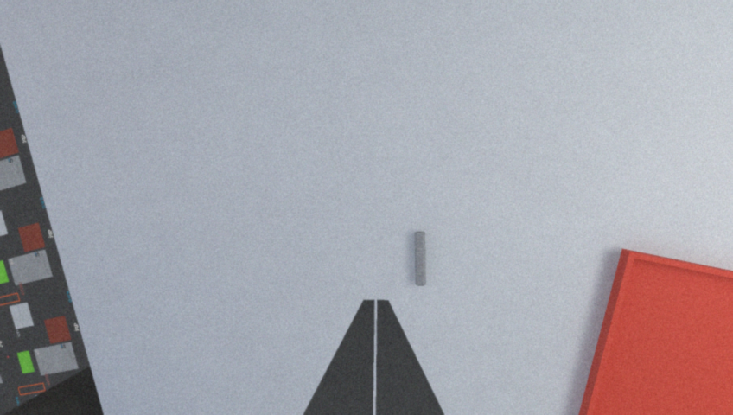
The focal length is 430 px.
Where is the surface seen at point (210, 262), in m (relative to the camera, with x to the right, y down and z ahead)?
(-0.129, 0.045, 0.355)

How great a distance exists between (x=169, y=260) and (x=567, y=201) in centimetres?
31.7

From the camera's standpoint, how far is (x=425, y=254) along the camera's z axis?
32.3 cm

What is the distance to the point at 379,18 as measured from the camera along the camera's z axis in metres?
0.31

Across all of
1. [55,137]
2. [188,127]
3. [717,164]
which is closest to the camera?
[717,164]

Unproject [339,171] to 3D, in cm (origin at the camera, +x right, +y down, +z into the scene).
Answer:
(-2.1, -2.8, 32.9)

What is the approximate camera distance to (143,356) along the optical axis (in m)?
0.37

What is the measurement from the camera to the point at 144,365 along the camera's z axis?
14.75 inches

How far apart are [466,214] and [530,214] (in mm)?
45

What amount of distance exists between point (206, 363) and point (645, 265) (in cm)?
34.8

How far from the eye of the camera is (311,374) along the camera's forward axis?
0.35m

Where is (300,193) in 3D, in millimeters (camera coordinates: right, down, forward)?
(-52, -11, 336)

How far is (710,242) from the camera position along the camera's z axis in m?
0.29

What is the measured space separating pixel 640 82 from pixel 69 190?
1.494 feet

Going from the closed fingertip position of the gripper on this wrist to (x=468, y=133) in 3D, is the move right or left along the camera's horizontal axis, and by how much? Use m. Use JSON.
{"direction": "right", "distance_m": 0.070}

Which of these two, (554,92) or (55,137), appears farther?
(55,137)

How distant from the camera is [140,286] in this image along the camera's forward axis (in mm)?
368

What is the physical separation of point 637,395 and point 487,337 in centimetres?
10.9

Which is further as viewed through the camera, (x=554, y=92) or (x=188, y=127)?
(x=188, y=127)

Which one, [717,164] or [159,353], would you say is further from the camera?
[159,353]

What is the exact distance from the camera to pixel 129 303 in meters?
0.37

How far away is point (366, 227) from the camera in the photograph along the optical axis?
1.080ft

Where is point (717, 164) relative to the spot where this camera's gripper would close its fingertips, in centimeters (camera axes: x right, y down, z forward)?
(22.9, -6.9, 12.3)

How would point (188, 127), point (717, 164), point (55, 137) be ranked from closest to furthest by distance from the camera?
point (717, 164) → point (188, 127) → point (55, 137)

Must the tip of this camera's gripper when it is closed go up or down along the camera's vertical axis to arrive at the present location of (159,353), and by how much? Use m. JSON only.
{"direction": "down", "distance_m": 0.086}

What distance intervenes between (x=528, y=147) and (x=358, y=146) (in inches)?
4.84

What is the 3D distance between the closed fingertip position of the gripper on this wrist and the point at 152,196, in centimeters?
27.4
